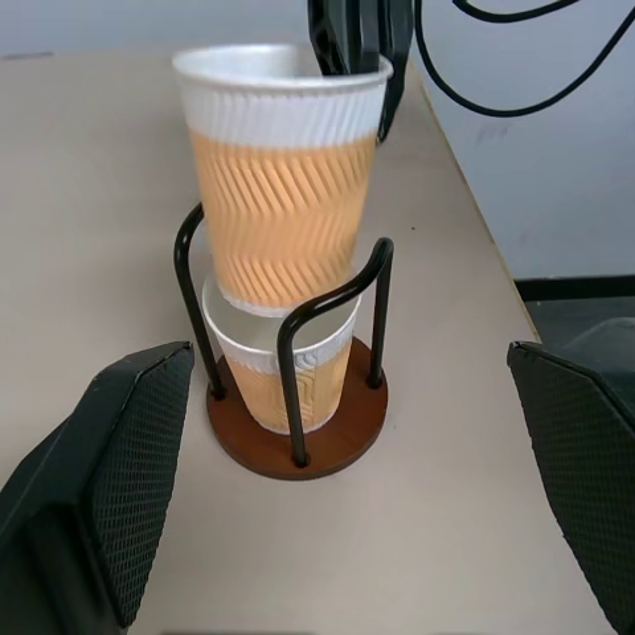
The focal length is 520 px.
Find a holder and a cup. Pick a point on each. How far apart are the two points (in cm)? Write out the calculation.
Holder: pixel (353, 429), depth ≈ 28.7 cm
Cup: pixel (283, 138), depth ≈ 16.0 cm
Difference in the image plane ≈ 12.2 cm
Depth difference = 28.7 − 16.0 = 12.7 cm
Total distance = √(difference in the image plane² + depth difference²) = √(12.2² + 12.7²) = 17.6 cm
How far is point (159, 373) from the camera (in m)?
0.083
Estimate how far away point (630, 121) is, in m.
0.840
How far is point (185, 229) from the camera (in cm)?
23.5
